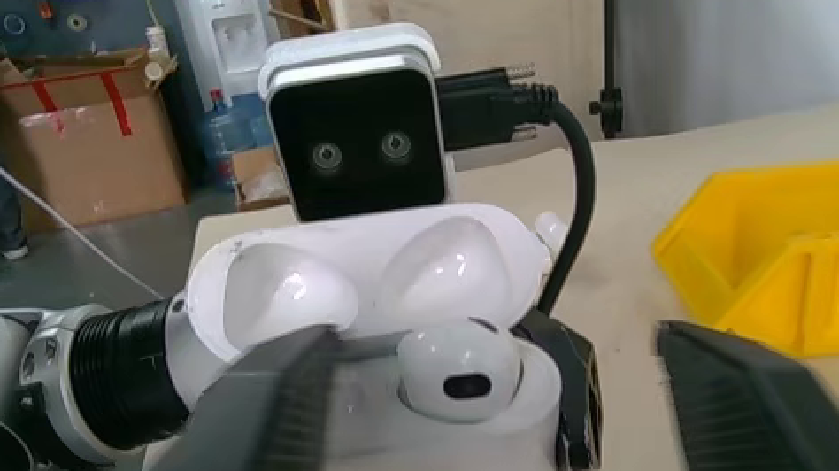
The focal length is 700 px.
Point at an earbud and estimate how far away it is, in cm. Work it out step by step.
Pixel: (461, 367)
Edge pixels: (456, 323), (465, 422)
Span in the image = sqrt((465 - 456)**2 + (422 - 323)**2) = 99 px
Actual span ~ 1.6 cm
Distance from the camera = focal length * actual span / span in the image = 700 * 1.6 / 99 = 11.3 cm
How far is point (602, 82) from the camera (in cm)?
122.3
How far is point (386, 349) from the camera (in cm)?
11.7
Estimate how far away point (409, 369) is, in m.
0.112
